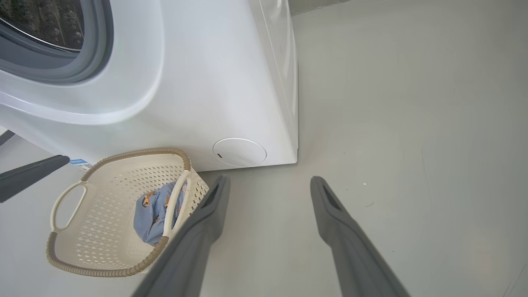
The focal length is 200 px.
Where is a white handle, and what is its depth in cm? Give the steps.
Location: (55, 229)
Edges: (52, 231), (79, 180)
Size in pixels = sqrt((79 - 52)^2 + (231 - 180)^2) = 58 px
Actual size: about 10.5 cm
Distance = focal length * actual size / size in pixels = 200 * 10.5 / 58 = 36.2 cm
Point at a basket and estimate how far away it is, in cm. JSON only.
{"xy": [97, 248], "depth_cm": 41.2}
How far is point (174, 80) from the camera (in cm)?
26.2
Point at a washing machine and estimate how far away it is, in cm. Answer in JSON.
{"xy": [134, 74], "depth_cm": 28.1}
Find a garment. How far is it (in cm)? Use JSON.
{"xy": [151, 203], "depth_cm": 46.0}
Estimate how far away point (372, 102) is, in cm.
46.8
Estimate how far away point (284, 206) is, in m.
0.392
